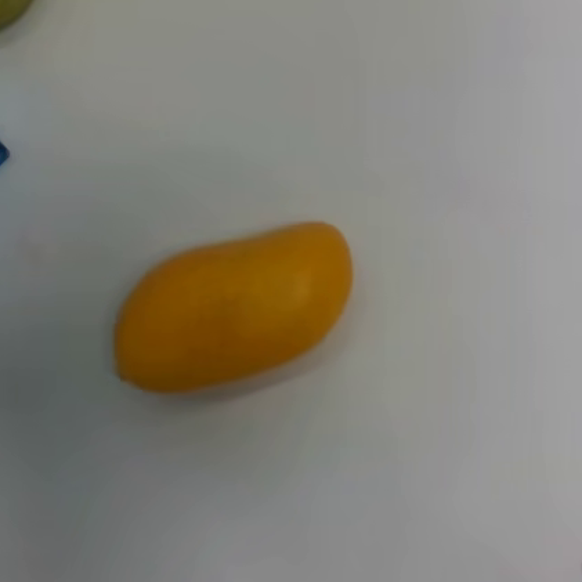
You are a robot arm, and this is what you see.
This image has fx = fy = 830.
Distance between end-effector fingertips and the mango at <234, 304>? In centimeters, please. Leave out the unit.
24.4

